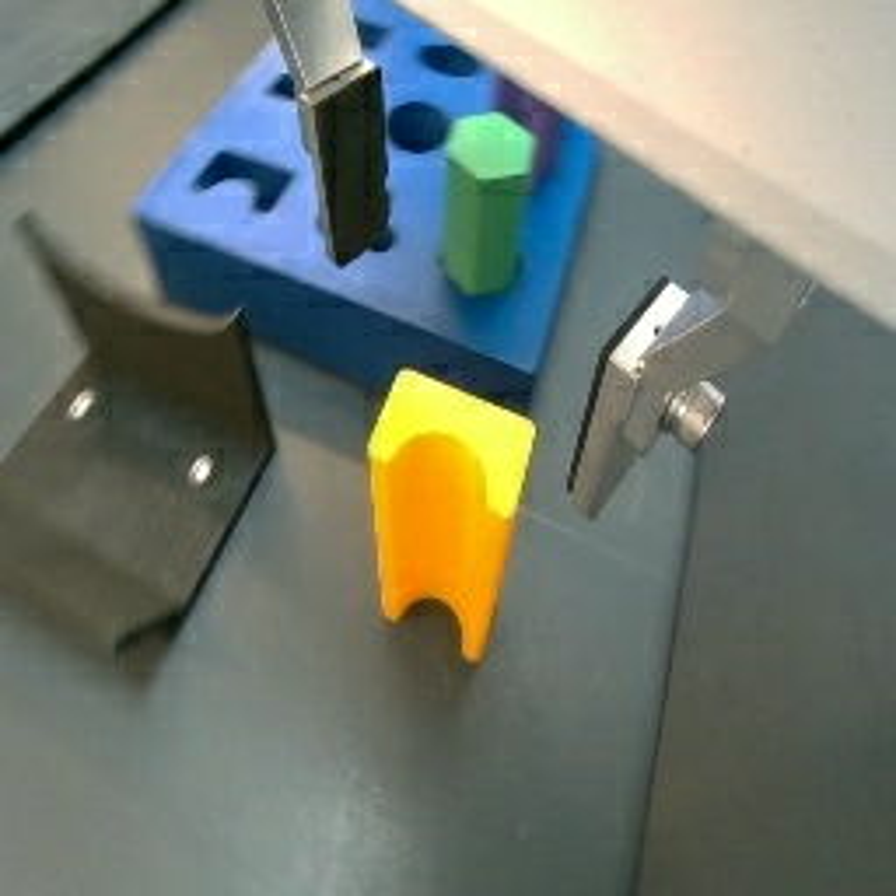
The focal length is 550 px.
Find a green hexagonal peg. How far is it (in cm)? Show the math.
Pixel: (488, 204)
Opposite edges: (447, 203), (524, 206)
Apparent span = √((524 − 447)² + (206 − 203)²) = 77 px
Physical span ≈ 3.5 cm
Depth = focal length × physical span ÷ apparent span = 550 × 3.5 ÷ 77 = 25.0 cm
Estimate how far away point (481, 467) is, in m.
0.170
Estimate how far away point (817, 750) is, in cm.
18.2
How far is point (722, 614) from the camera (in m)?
0.231
